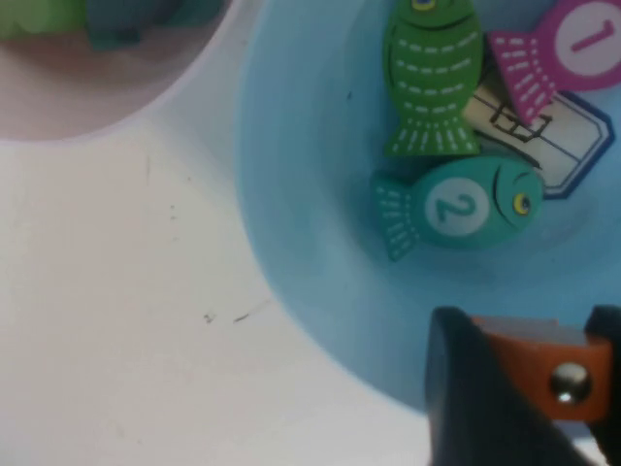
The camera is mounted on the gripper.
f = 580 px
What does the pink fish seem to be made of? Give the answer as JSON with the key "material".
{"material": "painted wood or plastic"}
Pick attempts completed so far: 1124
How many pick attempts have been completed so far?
1124 pick attempts
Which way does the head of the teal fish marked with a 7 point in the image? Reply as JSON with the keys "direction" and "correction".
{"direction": "right", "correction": "The teal fish is marked with a 2, not a 7."}
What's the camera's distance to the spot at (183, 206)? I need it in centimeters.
~18.4 centimetres
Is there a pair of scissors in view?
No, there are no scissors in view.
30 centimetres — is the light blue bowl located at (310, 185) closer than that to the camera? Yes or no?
Yes
